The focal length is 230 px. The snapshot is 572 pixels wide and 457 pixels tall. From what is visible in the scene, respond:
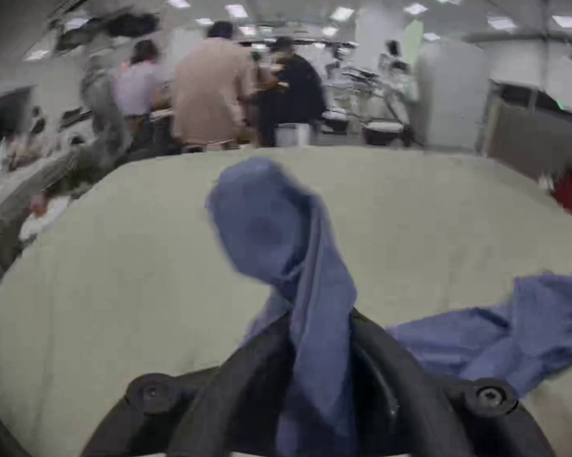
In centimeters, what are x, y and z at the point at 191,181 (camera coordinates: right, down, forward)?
(-30.5, -14.4, 67.8)

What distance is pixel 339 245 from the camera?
1.249 ft

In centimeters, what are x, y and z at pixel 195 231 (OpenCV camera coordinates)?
(-18.3, 0.7, 44.1)

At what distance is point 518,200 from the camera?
474mm

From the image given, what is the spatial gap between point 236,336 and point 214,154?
855 millimetres

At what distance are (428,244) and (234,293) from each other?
0.340m

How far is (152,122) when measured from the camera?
4.238ft

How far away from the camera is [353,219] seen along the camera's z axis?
0.451m

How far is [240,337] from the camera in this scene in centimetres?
24.7

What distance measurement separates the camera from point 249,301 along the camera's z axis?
0.959ft

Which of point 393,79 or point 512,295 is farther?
point 393,79

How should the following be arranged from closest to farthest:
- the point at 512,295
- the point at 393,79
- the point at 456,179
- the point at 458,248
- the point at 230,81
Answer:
the point at 512,295
the point at 458,248
the point at 456,179
the point at 230,81
the point at 393,79

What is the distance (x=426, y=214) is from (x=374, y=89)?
9.808 feet

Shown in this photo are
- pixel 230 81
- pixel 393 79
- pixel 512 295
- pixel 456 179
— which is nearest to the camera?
pixel 512 295

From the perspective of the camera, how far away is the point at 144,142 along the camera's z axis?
51.70 inches

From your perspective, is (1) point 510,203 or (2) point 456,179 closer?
(1) point 510,203

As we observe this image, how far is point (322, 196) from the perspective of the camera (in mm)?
542

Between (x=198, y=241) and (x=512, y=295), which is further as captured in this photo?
(x=198, y=241)

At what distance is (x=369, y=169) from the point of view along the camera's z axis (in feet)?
2.307

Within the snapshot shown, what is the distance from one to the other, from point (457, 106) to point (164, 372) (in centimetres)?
386.6

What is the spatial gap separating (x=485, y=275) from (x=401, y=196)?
1.018 feet

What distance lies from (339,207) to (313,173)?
0.232 metres

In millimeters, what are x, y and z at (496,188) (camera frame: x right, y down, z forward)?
(739, -128, 555)
